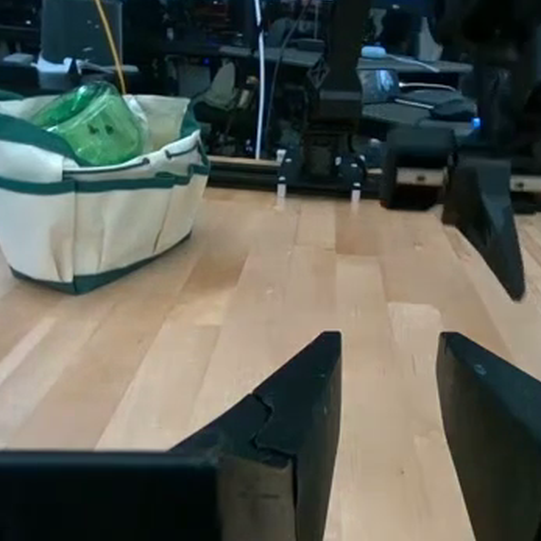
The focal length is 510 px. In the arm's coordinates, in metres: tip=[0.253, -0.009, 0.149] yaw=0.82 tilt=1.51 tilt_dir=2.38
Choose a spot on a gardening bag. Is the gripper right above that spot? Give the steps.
Gardening bag: pixel (88, 198)
Going straight down, the gripper lands: below the picture
Gap right in the picture ≈ -0.208 m
Gap up in the picture ≈ 0.301 m
Picture right, in the arm's axes = (cos(yaw), sin(yaw)) = (cos(0.82), sin(0.82)) = (0.682, 0.731)
Picture up, in the arm's axes = (-sin(yaw), cos(yaw)) = (-0.731, 0.682)
Move = gap right * picture right + gap up * picture up = -0.208 * (0.682, 0.731) + 0.301 * (-0.731, 0.682) = (-0.362, 0.053) m
New position = tip + move = (0.253, -0.009) + (-0.362, 0.053) = (-0.109, 0.044) m
Length of the move = sqrt((-0.362)^2 + 0.053^2) = 0.366 m
Lined up (within 0.02 m)? 0.366 >= 0.02, so no
